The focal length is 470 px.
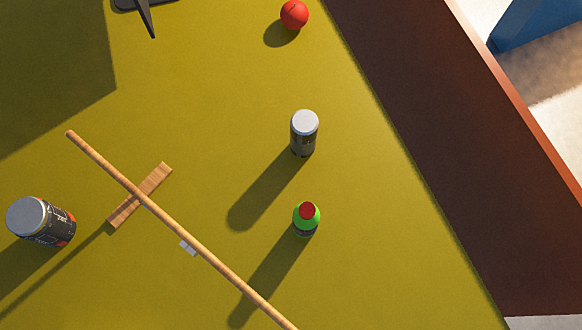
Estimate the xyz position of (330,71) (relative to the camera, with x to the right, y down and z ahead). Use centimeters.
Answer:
(8.8, -20.7, 105.8)

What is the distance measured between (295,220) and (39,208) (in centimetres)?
44.7

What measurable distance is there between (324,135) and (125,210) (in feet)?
1.430

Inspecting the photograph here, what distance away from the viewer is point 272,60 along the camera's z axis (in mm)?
1067

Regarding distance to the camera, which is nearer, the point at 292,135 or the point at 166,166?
the point at 292,135

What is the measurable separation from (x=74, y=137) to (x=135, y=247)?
0.350 m

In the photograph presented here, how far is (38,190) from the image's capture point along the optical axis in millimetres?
970

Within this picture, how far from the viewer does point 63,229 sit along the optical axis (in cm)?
88.8

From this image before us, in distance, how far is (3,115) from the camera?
1.023m

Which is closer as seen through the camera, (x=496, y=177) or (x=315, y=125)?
(x=315, y=125)

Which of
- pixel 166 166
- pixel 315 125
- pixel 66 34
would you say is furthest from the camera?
pixel 66 34

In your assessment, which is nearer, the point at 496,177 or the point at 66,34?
the point at 496,177

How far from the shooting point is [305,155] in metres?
0.974

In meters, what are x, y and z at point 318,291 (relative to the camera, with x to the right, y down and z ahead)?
(0.052, 0.241, 0.906)

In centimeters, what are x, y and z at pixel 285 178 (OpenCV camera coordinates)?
(-1.2, 2.8, 97.8)

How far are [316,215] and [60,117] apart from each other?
1.973 ft

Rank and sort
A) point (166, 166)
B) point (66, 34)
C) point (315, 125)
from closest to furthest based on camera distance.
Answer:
point (315, 125), point (166, 166), point (66, 34)

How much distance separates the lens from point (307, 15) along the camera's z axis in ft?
3.462

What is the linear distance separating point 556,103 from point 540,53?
0.212m

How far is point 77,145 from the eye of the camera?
0.644m

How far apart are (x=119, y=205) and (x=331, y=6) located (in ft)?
3.153

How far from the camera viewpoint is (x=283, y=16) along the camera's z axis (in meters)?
1.052

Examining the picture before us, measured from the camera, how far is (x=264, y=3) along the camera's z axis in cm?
111.6
